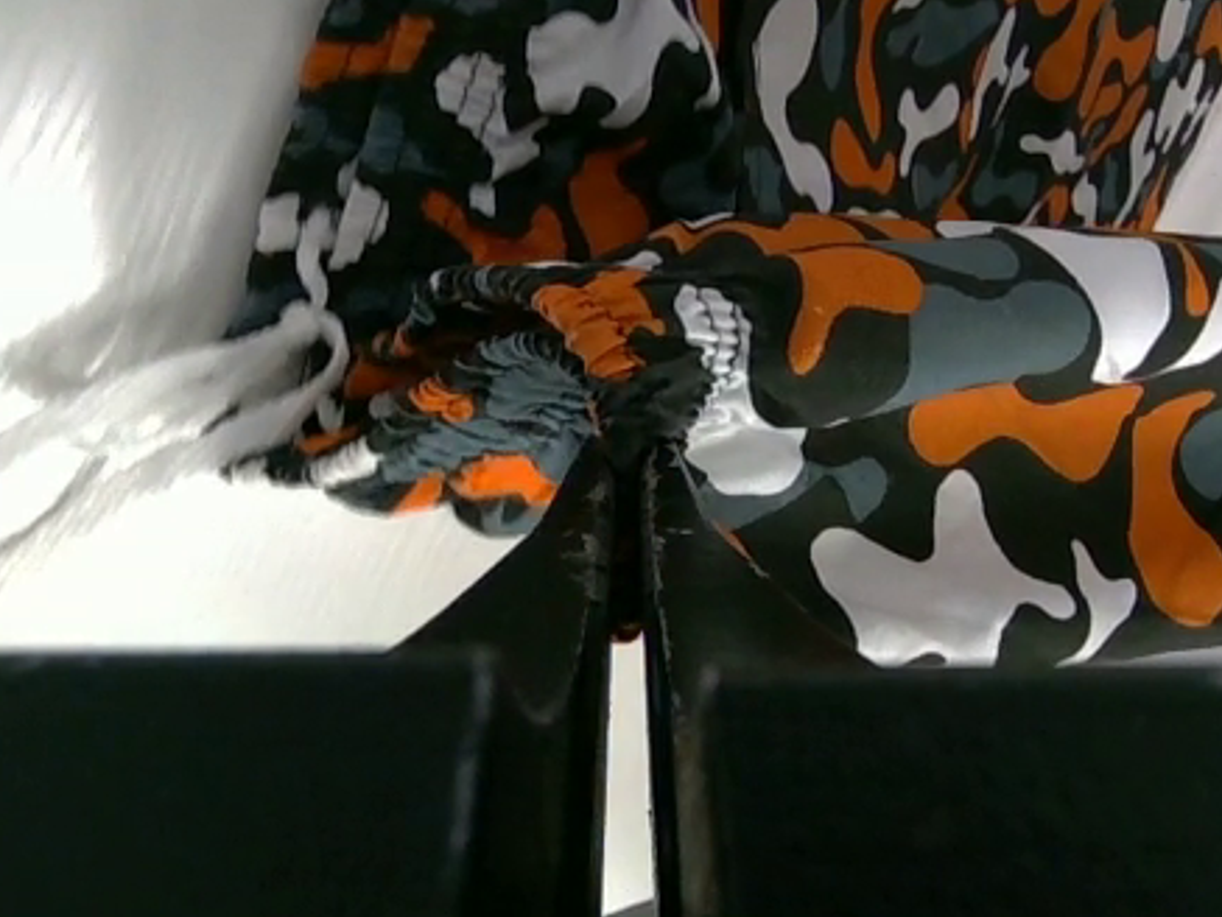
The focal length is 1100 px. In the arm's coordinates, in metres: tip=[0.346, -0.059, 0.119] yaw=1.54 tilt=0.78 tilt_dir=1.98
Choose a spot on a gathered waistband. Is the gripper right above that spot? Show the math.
Gathered waistband: at (588, 339)
Going straight down, the gripper lands at: (260, 180)
Error right in the picture ≈ 0.000 m
Error up in the picture ≈ 0.014 m, after correcting for the viewing angle (in raw pixels, the point is below the landing spot)
Picture right, in the arm's axes = (cos(yaw), sin(yaw)) = (cos(1.54), sin(1.54)) = (0.031, 1.000)
Picture up, in the arm's axes = (-sin(yaw), cos(yaw)) = (-1.000, 0.031)
Move = error right × picture right + error up × picture up = 0.000 × (0.031, 1.000) + 0.014 × (-1.000, 0.031) = (-0.014, 0.000) m
New position = tip + move = (0.346, -0.059) + (-0.014, 0.000) = (0.332, -0.059) m
Length of the move = √((-0.014)² + 0.000²) = 0.014 m
Lined up (within 0.02 m)? 0.014 < 0.02, so yes
